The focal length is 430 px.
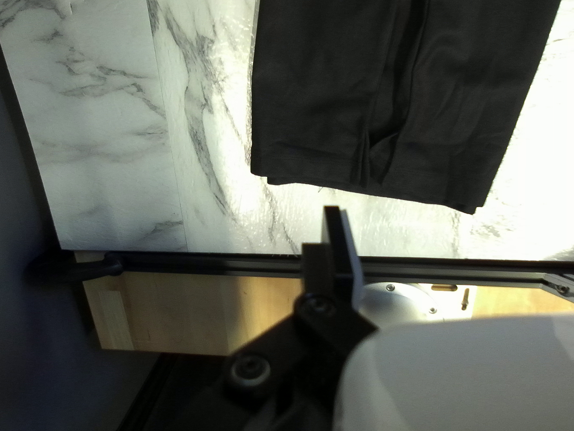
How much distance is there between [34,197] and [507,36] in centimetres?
51.1

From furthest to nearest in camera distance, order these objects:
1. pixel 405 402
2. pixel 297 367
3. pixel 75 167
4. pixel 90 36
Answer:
pixel 75 167, pixel 90 36, pixel 297 367, pixel 405 402

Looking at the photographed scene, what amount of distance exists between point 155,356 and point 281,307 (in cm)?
45.1

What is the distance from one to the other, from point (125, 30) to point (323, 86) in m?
0.191

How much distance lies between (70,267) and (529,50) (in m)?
0.502

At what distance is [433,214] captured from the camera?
1.466ft

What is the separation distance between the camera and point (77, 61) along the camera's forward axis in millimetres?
427

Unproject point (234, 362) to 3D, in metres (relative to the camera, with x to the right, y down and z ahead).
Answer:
(-0.012, 0.033, 0.096)

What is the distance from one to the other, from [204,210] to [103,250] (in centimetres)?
14.2

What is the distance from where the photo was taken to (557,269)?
0.451 m

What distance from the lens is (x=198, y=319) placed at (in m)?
0.554

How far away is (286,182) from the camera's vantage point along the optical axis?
1.434 ft

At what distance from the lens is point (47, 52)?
427mm

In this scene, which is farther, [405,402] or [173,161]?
[173,161]

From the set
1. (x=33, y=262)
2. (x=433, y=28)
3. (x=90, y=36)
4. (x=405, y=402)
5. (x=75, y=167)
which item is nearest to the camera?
(x=405, y=402)

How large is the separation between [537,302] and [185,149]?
0.405 meters

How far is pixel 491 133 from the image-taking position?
1.289 feet

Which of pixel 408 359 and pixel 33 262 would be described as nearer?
pixel 408 359

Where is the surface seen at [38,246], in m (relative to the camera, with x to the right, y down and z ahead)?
(-0.298, 0.038, 0.524)

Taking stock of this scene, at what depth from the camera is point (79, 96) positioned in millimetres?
442

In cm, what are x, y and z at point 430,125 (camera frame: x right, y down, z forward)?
(13.0, -8.2, 39.9)

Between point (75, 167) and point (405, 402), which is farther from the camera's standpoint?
point (75, 167)

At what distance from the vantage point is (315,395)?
4.35 inches
